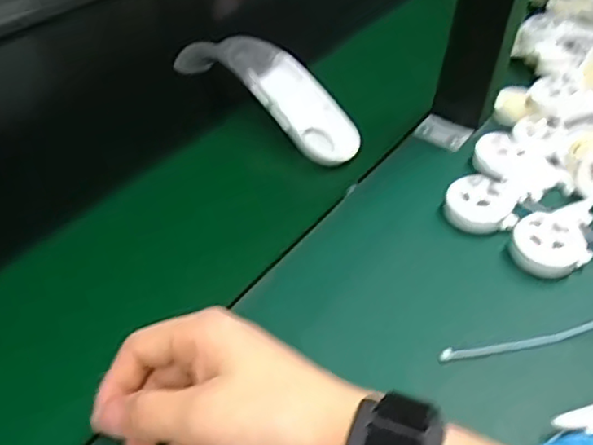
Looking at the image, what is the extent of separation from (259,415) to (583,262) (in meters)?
0.264

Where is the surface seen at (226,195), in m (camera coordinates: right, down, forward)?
(-0.058, -0.023, 0.528)

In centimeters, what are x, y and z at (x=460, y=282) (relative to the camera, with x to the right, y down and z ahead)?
(11.0, 4.0, 42.2)

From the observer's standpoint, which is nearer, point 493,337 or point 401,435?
point 401,435

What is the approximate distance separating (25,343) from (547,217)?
1.328 ft

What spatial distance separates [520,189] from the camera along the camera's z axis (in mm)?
466

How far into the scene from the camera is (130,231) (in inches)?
20.24

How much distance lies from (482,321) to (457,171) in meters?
0.128

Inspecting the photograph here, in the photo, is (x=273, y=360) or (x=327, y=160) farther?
(x=327, y=160)

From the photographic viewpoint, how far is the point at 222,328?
281mm

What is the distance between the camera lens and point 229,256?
1.754ft

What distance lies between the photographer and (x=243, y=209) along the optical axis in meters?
0.532

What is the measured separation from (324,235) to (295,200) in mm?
112

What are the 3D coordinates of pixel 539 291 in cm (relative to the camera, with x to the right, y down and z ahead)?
(16.1, 4.5, 41.6)

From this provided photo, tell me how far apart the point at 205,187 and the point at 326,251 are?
0.463 feet

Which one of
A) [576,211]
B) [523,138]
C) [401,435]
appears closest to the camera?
[401,435]

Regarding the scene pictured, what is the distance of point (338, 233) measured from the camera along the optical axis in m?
0.437

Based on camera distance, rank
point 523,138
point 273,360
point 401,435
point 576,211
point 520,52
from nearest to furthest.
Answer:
point 401,435, point 273,360, point 576,211, point 523,138, point 520,52

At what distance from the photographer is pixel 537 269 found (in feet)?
1.318

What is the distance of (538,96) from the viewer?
535 mm

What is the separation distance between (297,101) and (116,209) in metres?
0.173

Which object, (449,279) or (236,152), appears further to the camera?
(236,152)

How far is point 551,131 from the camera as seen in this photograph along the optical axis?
510 millimetres
